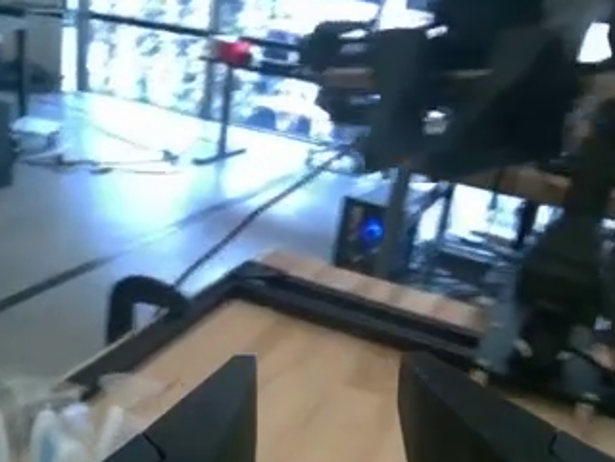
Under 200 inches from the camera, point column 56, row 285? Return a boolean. True
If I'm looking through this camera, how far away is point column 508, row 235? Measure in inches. Close to 123.3 inches.
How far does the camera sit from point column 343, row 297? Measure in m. About 0.788 metres.
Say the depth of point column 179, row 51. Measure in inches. Estimated at 205.4 inches.
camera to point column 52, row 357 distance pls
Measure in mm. I'd estimate 2134 millimetres.
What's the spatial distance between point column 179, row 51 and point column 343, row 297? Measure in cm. It comes to 483.5 centimetres.
